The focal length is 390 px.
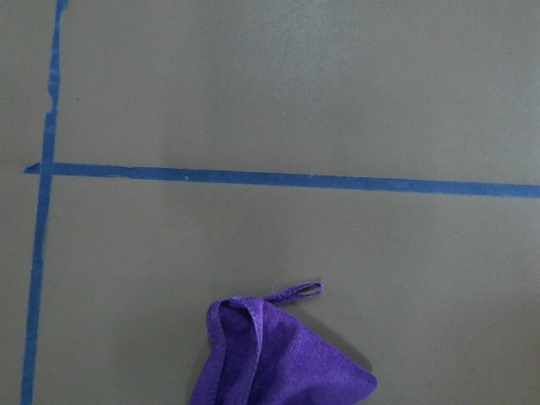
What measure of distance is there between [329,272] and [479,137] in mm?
157

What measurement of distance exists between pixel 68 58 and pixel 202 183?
5.89 inches

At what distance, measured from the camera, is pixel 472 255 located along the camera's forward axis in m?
0.298

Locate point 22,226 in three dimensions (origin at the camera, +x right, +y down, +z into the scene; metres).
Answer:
(-0.196, 0.020, 0.307)

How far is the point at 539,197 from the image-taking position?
29.8cm

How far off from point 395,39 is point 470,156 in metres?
0.109

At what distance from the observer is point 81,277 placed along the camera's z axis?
30.4cm

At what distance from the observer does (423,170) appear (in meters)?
0.302

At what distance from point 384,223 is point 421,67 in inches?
4.95

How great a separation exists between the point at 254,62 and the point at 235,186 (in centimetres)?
10.1

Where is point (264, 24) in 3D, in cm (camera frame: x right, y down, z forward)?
(-0.5, -14.1, 31.1)

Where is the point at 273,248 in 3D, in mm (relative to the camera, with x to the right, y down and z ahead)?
(3, 37, 302)

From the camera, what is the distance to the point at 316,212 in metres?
0.303

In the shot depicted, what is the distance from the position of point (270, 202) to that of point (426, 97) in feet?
0.484

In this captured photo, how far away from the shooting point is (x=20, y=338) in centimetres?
30.2

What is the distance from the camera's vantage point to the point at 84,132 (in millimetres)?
310

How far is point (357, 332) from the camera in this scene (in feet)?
0.976

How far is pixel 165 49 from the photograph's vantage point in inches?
12.28
